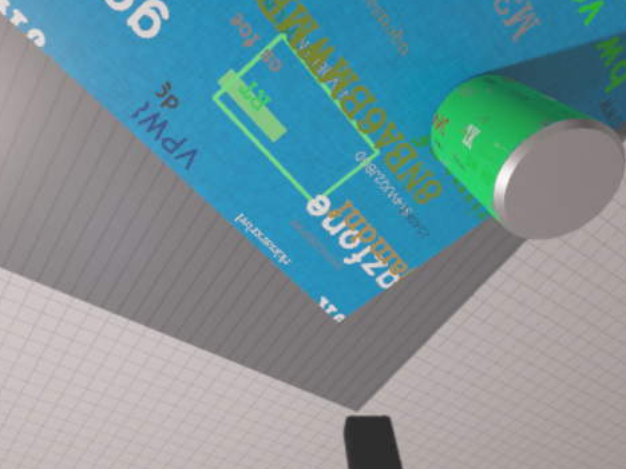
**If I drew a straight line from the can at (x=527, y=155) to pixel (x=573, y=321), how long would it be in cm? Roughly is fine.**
130

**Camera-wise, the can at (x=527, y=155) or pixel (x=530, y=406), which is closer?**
can at (x=527, y=155)

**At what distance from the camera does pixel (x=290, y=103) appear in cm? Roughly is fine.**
35

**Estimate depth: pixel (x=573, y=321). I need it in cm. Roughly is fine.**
140

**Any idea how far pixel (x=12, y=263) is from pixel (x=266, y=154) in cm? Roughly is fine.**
22

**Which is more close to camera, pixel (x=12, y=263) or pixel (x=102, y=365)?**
pixel (x=12, y=263)

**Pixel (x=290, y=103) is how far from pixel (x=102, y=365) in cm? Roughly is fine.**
113

